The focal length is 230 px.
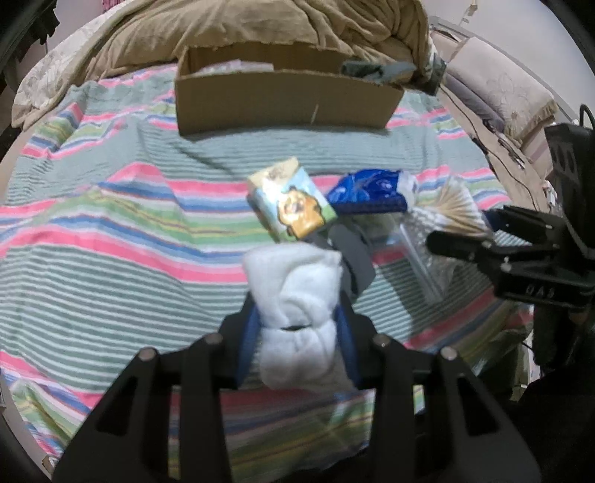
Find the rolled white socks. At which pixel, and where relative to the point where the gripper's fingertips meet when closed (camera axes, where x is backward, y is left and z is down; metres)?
(298, 296), offset (0.026, -0.002, -0.008)

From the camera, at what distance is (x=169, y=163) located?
6.71 inches

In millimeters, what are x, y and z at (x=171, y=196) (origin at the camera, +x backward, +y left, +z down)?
(-161, 99, -35)

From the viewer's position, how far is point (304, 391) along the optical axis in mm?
124

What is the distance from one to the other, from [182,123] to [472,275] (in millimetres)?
341

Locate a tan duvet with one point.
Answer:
(259, 26)

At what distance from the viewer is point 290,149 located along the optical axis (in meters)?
0.205

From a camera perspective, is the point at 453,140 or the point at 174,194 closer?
the point at 174,194

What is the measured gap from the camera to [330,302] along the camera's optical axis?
0.106 metres

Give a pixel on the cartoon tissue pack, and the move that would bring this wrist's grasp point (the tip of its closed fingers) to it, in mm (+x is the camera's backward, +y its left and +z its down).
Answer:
(294, 203), offset (-37, 0, -62)

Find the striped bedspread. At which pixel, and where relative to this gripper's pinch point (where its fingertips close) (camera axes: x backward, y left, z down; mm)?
[111,242], offset (26, 112, -33)

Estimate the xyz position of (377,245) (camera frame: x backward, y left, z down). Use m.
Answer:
(-0.199, -0.075, 0.005)

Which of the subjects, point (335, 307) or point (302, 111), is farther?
point (302, 111)

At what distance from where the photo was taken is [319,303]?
10.3cm

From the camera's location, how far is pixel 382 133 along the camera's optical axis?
0.856 feet

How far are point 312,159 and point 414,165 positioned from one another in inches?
5.56

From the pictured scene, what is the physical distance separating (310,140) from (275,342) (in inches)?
7.54

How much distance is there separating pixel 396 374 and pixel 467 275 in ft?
0.673

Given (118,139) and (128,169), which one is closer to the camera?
(128,169)

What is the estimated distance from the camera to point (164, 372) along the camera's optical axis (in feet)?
0.201

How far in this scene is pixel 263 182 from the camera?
170 millimetres

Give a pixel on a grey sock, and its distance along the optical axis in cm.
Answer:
[352, 255], 15.7 cm
